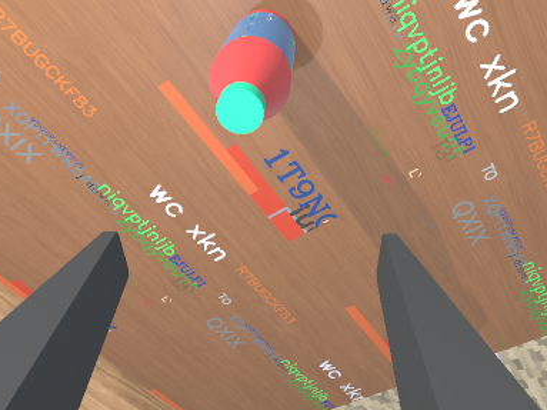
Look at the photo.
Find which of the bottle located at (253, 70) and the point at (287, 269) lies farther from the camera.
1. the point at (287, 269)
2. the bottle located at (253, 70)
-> 1.
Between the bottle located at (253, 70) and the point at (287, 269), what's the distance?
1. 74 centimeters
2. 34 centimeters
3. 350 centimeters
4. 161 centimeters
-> 2.
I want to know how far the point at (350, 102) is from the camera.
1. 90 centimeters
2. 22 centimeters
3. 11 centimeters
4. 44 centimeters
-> 4.
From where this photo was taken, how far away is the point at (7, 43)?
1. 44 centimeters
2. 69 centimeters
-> 1.
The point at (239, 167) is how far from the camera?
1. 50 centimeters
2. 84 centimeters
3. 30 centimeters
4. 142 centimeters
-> 1.
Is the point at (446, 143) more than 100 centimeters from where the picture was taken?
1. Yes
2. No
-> 2.
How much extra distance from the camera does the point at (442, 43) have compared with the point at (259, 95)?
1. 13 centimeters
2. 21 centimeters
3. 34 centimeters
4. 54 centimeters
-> 1.
